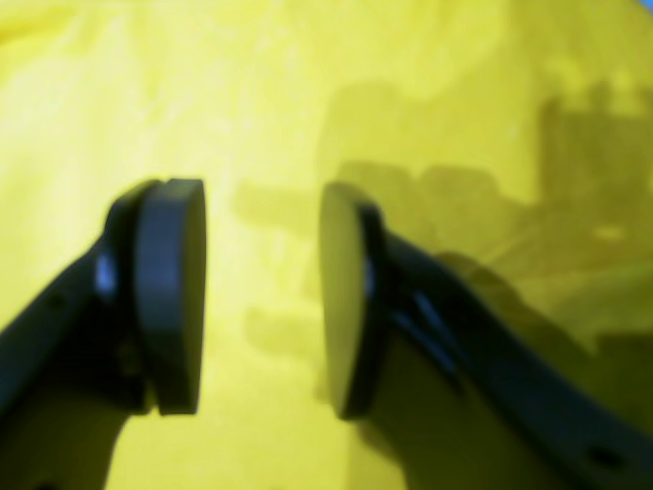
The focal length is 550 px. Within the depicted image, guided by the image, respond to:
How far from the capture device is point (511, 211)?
190 mm

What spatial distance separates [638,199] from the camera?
0.183 m

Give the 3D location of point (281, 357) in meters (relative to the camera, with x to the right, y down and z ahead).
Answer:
(-0.017, 0.040, 0.197)

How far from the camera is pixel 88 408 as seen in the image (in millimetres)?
78

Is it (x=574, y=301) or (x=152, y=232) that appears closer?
(x=152, y=232)

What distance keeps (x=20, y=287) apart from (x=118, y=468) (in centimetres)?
8.8

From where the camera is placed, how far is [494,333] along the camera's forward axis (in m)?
0.078

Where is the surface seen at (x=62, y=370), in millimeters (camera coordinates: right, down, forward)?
(-35, 17, 69)

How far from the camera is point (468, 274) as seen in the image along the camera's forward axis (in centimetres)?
18.9

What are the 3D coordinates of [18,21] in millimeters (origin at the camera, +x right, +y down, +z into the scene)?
(-145, -106, 245)

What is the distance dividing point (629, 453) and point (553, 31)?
170mm

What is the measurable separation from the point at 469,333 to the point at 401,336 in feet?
0.035

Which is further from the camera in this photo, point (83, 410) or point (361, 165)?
point (361, 165)

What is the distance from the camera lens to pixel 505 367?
7.2cm

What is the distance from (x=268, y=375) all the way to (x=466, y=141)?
0.106 metres

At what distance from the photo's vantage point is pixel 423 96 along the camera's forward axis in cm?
20.1

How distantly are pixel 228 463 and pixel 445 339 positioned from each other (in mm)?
144

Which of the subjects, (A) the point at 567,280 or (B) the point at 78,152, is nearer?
(A) the point at 567,280

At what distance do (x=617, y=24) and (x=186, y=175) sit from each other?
0.156m

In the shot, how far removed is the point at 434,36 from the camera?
204mm

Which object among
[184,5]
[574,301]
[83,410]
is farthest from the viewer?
[184,5]

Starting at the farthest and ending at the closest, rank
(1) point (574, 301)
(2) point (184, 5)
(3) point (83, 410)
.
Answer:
(2) point (184, 5) → (1) point (574, 301) → (3) point (83, 410)

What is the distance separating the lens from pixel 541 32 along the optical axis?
197mm
